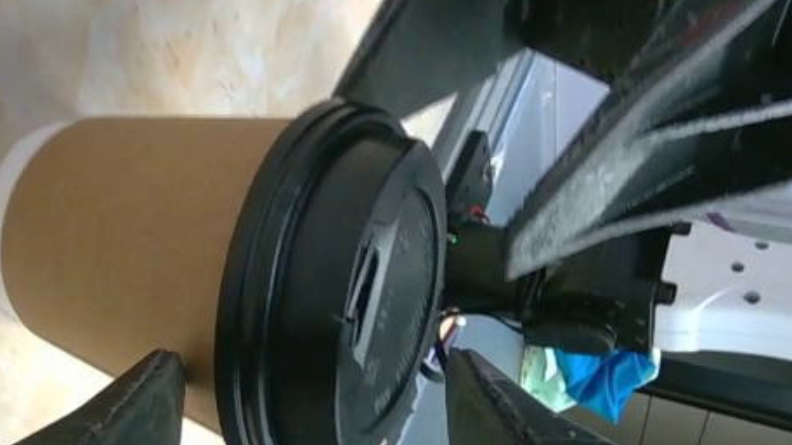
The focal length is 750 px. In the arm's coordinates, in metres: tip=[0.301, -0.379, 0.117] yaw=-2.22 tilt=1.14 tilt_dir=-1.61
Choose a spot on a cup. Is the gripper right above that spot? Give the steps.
Cup: at (118, 260)
Going straight down, the gripper lands at: (47, 300)
Offset right in the picture ≈ -0.006 m (as if seen from straight overhead; perspective puts the point's pixel right of the landing spot)
Offset up in the picture ≈ 0.017 m
Picture right, in the arm's axes = (cos(yaw), sin(yaw)) = (cos(-2.22), sin(-2.22)) = (-0.605, -0.797)
Picture up, in the arm's axes = (-sin(yaw), cos(yaw)) = (0.797, -0.605)
Move = offset right * picture right + offset up * picture up = -0.006 * (-0.605, -0.797) + 0.017 * (0.797, -0.605) = (0.017, -0.006) m
Goal = tip + move = (0.301, -0.379) + (0.017, -0.006) = (0.318, -0.385) m
Distance to move = sqrt(0.017^2 + (-0.006)^2) = 0.018 m
Lined up (within 0.02 m)? 0.018 < 0.02, so yes
